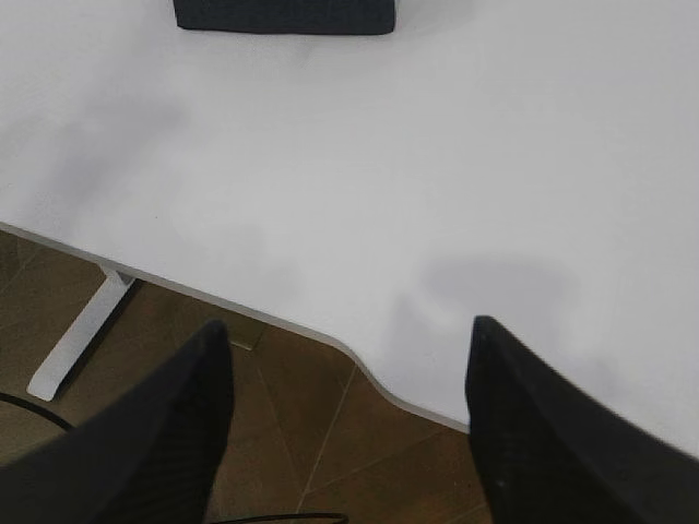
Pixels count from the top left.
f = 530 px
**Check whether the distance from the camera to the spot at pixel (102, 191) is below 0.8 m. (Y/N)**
Y

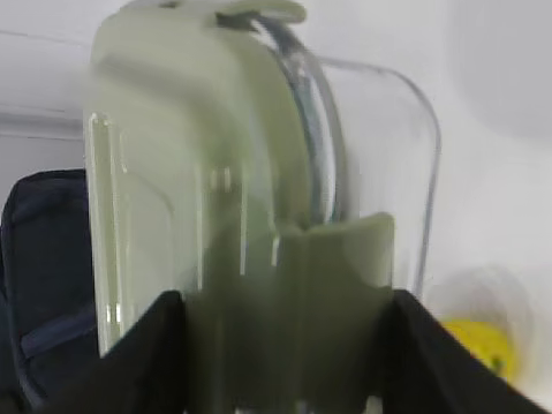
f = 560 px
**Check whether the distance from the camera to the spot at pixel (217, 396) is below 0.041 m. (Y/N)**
N

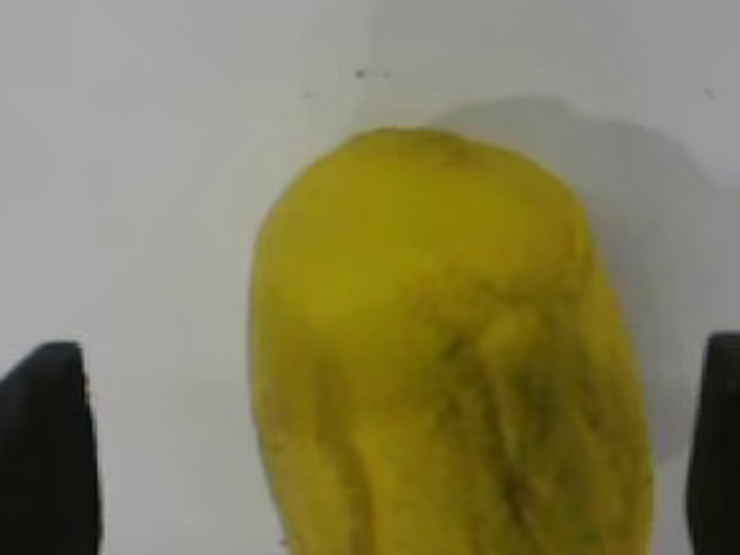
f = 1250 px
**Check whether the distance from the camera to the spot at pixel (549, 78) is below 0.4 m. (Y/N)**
Y

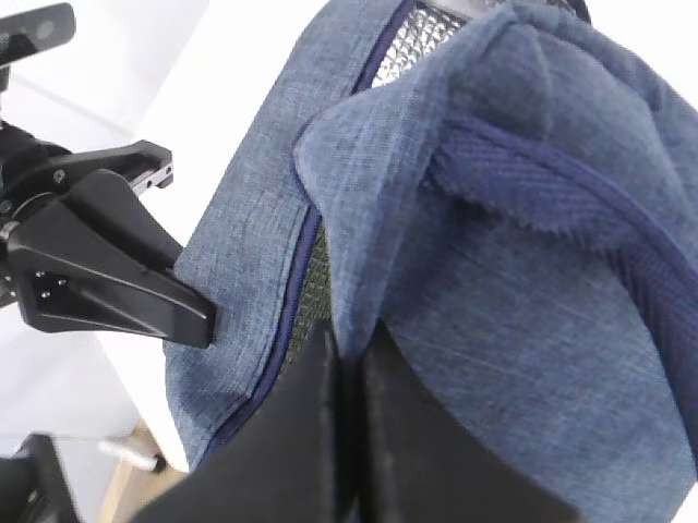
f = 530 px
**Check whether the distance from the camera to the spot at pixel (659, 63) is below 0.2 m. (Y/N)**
N

